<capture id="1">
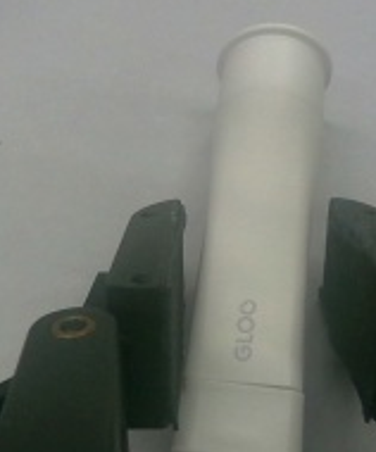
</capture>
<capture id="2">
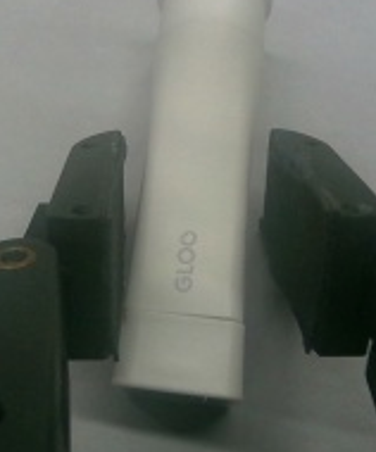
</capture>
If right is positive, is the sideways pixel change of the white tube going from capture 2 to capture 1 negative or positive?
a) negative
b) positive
b) positive
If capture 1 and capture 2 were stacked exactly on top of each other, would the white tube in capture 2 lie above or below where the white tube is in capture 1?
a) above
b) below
a) above
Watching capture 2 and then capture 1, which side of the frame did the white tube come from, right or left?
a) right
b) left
b) left
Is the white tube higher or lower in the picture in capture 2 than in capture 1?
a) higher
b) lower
a) higher
